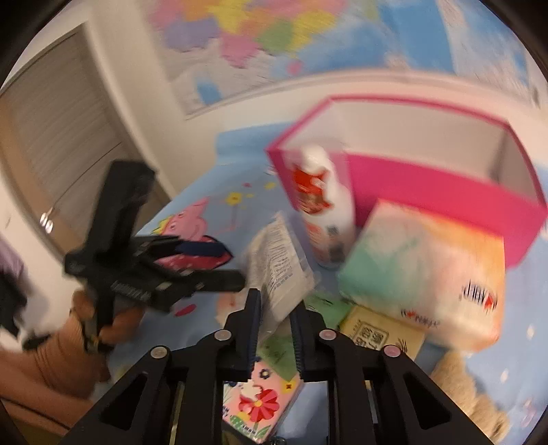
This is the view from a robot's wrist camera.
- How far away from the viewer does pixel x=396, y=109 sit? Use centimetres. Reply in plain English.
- Seen from the camera, pixel x=396, y=109 lies at a depth of 20.8 centimetres.
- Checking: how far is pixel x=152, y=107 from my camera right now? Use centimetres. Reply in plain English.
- From the look of it, pixel x=152, y=107 is 71.0 centimetres from the camera.
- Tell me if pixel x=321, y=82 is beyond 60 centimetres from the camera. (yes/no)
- No
